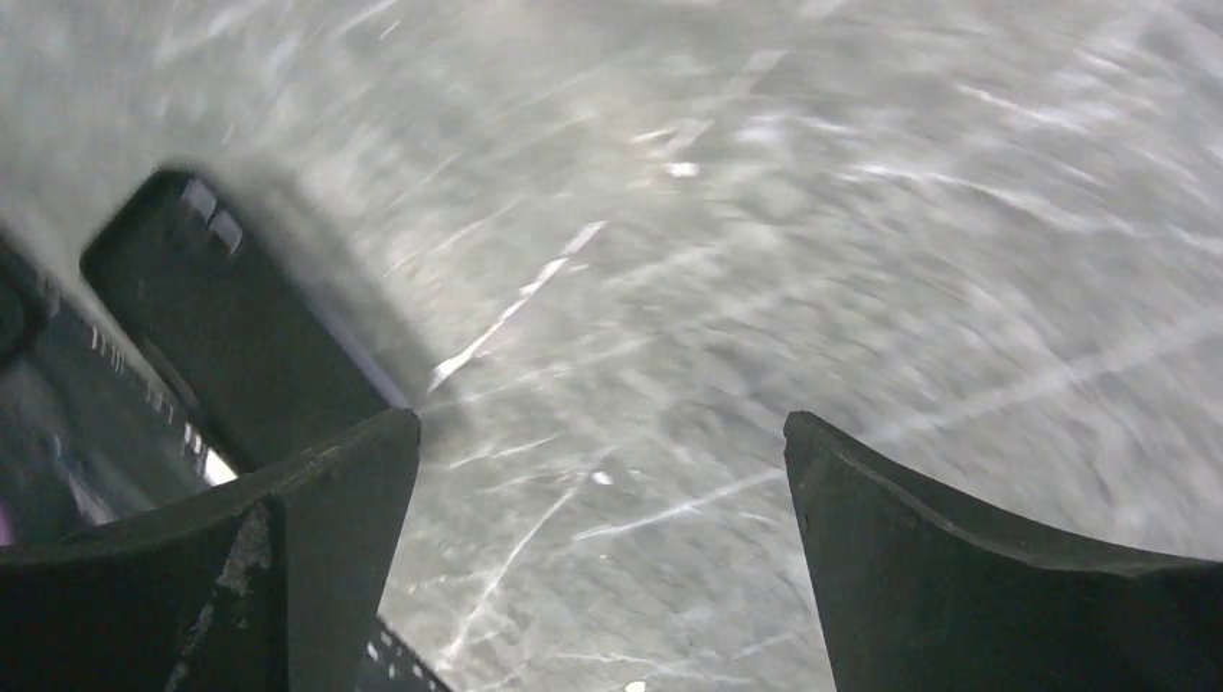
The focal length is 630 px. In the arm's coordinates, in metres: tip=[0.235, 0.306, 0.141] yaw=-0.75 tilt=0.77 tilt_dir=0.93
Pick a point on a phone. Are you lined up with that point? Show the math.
Phone: at (268, 368)
Going straight down, the gripper lands at: (644, 354)
Error right in the image ≈ -0.163 m
Error up in the image ≈ -0.004 m
Image right, in the arm's axes = (cos(yaw), sin(yaw)) = (cos(-0.75), sin(-0.75)) = (0.732, -0.682)
Image up, in the arm's axes = (-sin(yaw), cos(yaw)) = (0.682, 0.732)
Move = error right · image right + error up · image up = -0.163 · (0.732, -0.682) + (-0.004) · (0.682, 0.732) = (-0.122, 0.108) m
New position = tip + move = (0.235, 0.306) + (-0.122, 0.108) = (0.113, 0.414) m
Distance to move = √((-0.122)² + 0.108²) = 0.163 m
Lined up (within 0.02 m)? 0.163 ≥ 0.02, so no
